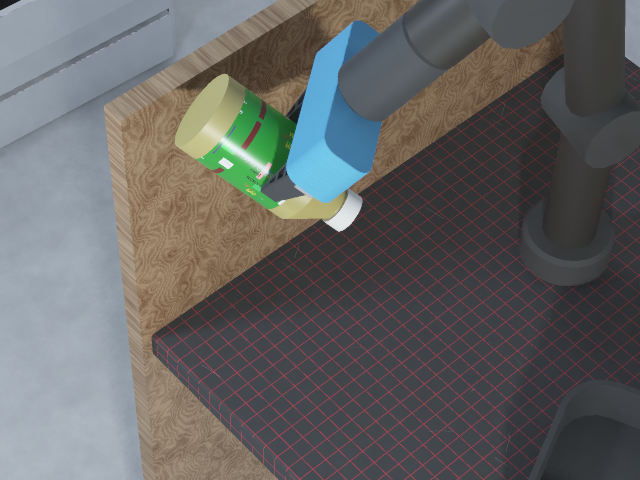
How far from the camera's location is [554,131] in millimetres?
1626

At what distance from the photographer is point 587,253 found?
4.901 ft

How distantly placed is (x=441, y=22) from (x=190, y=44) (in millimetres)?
1785

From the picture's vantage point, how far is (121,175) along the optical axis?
1303 millimetres

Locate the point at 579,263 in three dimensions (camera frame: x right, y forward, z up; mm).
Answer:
(222, 1489, -20)

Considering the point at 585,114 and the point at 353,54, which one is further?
the point at 585,114

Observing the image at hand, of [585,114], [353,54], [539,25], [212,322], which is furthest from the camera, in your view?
[212,322]

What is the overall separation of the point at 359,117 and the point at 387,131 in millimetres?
377

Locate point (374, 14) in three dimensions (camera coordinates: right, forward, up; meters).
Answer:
(0.044, 1.399, 0.182)

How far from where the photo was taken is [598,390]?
1401mm

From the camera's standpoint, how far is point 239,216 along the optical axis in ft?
4.759

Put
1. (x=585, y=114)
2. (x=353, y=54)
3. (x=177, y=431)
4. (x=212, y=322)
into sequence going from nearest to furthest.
(x=353, y=54)
(x=585, y=114)
(x=212, y=322)
(x=177, y=431)

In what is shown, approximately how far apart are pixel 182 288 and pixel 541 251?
1.015ft

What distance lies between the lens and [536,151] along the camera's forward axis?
1.610m

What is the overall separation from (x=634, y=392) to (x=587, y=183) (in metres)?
0.175

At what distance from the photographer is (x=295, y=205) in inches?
48.10

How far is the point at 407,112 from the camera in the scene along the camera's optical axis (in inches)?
60.72

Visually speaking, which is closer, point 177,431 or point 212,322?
point 212,322

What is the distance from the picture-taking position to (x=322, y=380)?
1448 mm

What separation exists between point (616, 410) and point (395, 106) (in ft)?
1.303

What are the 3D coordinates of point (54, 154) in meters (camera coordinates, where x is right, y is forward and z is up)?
(-0.412, 2.694, 0.133)

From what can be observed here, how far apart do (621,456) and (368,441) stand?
0.672ft
